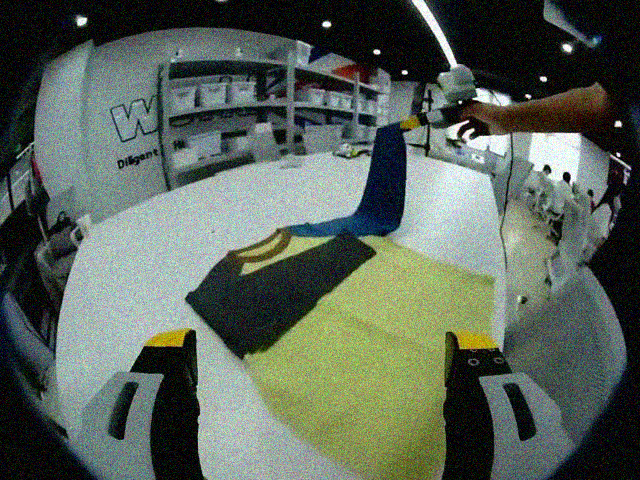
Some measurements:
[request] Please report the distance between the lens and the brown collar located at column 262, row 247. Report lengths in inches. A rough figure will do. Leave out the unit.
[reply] 16
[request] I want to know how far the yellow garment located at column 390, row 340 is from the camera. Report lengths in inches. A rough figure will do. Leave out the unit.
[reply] 9
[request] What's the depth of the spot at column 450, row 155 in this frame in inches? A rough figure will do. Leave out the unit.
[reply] 104
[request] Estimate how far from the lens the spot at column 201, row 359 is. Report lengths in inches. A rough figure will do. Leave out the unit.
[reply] 7
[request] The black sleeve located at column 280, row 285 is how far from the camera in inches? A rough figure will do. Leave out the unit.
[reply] 12
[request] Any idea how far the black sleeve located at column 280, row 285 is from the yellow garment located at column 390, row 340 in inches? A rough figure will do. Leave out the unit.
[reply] 7
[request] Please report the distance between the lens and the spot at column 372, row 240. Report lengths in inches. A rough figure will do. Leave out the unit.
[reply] 16
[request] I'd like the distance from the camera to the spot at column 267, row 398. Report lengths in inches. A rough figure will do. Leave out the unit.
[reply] 6
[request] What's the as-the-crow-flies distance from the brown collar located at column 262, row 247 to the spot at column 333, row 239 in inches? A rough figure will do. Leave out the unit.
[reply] 5
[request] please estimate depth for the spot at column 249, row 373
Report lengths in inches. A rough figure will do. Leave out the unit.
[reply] 7
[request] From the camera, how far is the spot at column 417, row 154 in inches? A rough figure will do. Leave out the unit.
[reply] 70
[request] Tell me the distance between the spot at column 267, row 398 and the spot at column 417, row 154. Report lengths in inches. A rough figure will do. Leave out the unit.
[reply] 83
